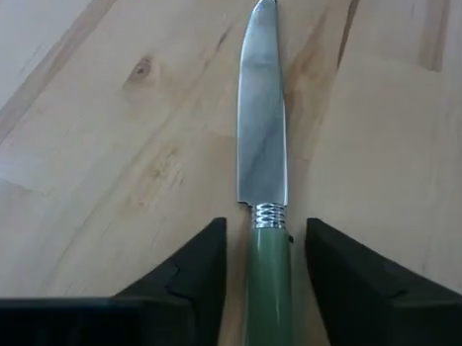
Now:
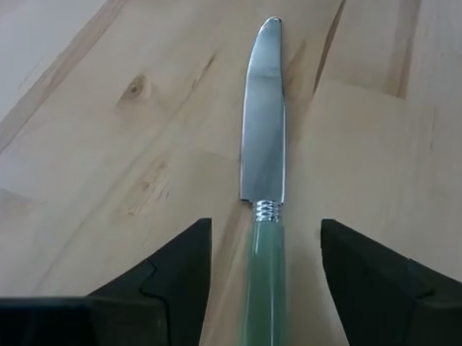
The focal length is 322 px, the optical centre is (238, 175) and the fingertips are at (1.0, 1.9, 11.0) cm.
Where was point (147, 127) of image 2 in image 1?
[156, 110]
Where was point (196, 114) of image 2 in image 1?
[209, 95]
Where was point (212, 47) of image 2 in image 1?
[224, 22]
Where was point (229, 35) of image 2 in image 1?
[242, 8]
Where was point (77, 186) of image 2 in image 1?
[82, 175]
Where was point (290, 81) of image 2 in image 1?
[311, 56]
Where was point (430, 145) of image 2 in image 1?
out of view
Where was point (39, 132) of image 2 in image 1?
[40, 120]
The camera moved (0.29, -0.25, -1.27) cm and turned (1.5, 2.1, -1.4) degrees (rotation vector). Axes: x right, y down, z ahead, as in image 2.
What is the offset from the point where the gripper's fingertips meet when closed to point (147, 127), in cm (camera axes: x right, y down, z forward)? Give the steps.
Match in image 1: (156, 110)
Lens distortion: small
Corrected for the turn = (156, 110) rotated by (-1.5, -2.1, 1.4) degrees = (145, 116)
Parallax in y = 116 - 127 = -11 px
Pixels from centre = 116 - 175 = -59 px
Depth = (focal length · move down - pixels from centre · move ahead) / parallax = (322 · (-0.25) - (-59) · (-1.27)) / (-11) = (-80.5 - 74.93) / (-11) = -155.43 / (-11) = 14.1 cm
Right of the camera = (x - centre x) · depth / focal length = (147 - 238) · 14.1 / 322 = -4.0 cm
Down from the camera = (y - centre y) · depth / focal length = (127 - 175) · 14.1 / 322 = -2.1 cm
From the fingertips = (right, down, depth) - fingertips = (-4.0, -2.1, 14.1) - (1.0, 1.9, 11.0) = (-5.0, -4.0, 3.1) cm
Between the fingers? no
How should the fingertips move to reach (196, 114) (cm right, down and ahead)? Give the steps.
Match in image 1: (209, 95)
Lens distortion: small
Corrected for the turn = (209, 95) rotated by (-1.5, -2.1, 1.4) degrees = (199, 103)
Parallax in y = 103 - 114 = -11 px
Pixels from centre = 103 - 175 = -72 px
Depth = (focal length · move down - pixels from centre · move ahead) / parallax = (322 · (-0.25) - (-72) · (-1.27)) / (-11) = (-80.5 - 91.44) / (-11) = -171.94 / (-11) = 15.6 cm
Right of the camera = (x - centre x) · depth / focal length = (196 - 238) · 15.6 / 322 = -2.0 cm
Down from the camera = (y - centre y) · depth / focal length = (114 - 175) · 15.6 / 322 = -3.0 cm
From the fingertips = (right, down, depth) - fingertips = (-2.0, -3.0, 15.6) - (1.0, 1.9, 11.0) = (-3.0, -4.9, 4.6) cm
Between the fingers? no
